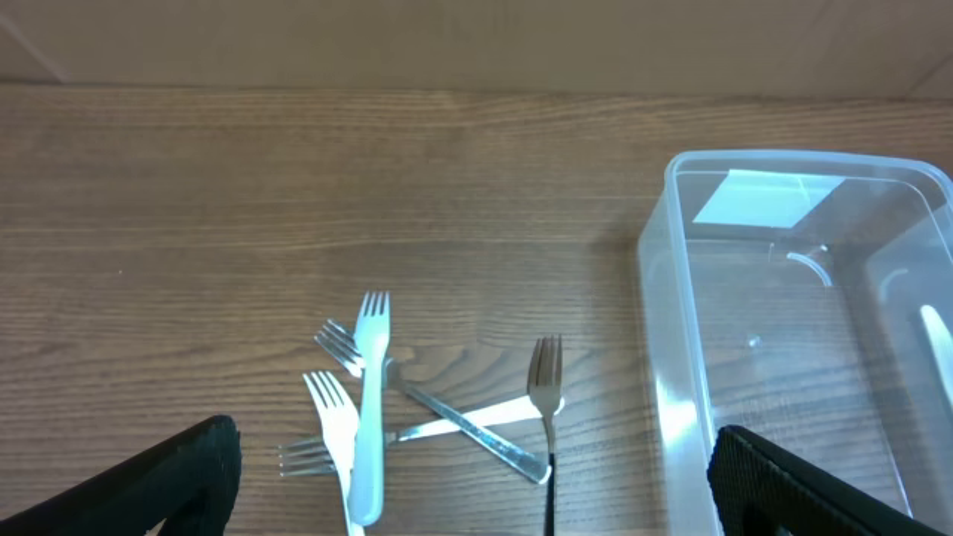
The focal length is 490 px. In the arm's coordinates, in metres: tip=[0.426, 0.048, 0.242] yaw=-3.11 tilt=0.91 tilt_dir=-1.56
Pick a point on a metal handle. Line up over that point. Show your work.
Metal handle: pixel (524, 462)
Going straight down, the gripper lands at: (465, 483)
Offset right in the picture ≈ 0.039 m
Offset up in the picture ≈ 0.014 m
Picture right, in the arm's axes = (cos(yaw), sin(yaw)) = (cos(-3.11), sin(-3.11)) = (-1.000, -0.032)
Picture up, in the arm's axes = (-sin(yaw), cos(yaw)) = (0.032, -1.000)
Move = offset right · picture right + offset up · picture up = 0.039 · (-1.000, -0.032) + 0.014 · (0.032, -1.000) = (-0.039, -0.015) m
New position = tip + move = (0.426, 0.048) + (-0.039, -0.015) = (0.387, 0.033) m
Length of the move = √((-0.039)² + (-0.015)²) = 0.042 m
Lined up to begin with (within 0.02 m)? 0.042 ≥ 0.02, so no
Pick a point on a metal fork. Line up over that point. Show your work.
Metal fork: pixel (544, 381)
Going straight down, the gripper lands at: (465, 483)
Offset right in the picture ≈ 0.055 m
Offset up in the picture ≈ 0.069 m
Picture right, in the arm's axes = (cos(yaw), sin(yaw)) = (cos(-3.11), sin(-3.11)) = (-1.000, -0.032)
Picture up, in the arm's axes = (-sin(yaw), cos(yaw)) = (0.032, -1.000)
Move = offset right · picture right + offset up · picture up = 0.055 · (-1.000, -0.032) + 0.069 · (0.032, -1.000) = (-0.053, -0.071) m
New position = tip + move = (0.426, 0.048) + (-0.053, -0.071) = (0.373, -0.023) m
Length of the move = √((-0.053)² + (-0.071)²) = 0.089 m
Lined up to begin with (within 0.02 m)? 0.089 ≥ 0.02, so no
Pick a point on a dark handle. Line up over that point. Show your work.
Dark handle: pixel (551, 489)
Going straight down, the gripper lands at: (465, 483)
Offset right in the picture ≈ 0.057 m
Offset up in the picture ≈ -0.003 m
Picture right, in the arm's axes = (cos(yaw), sin(yaw)) = (cos(-3.11), sin(-3.11)) = (-1.000, -0.032)
Picture up, in the arm's axes = (-sin(yaw), cos(yaw)) = (0.032, -1.000)
Move = offset right · picture right + offset up · picture up = 0.057 · (-1.000, -0.032) + (-0.003) · (0.032, -1.000) = (-0.057, 0.001) m
New position = tip + move = (0.426, 0.048) + (-0.057, 0.001) = (0.369, 0.049) m
Length of the move = √((-0.057)² + 0.001²) = 0.057 m
Lined up to begin with (within 0.02 m)? 0.057 ≥ 0.02, so no
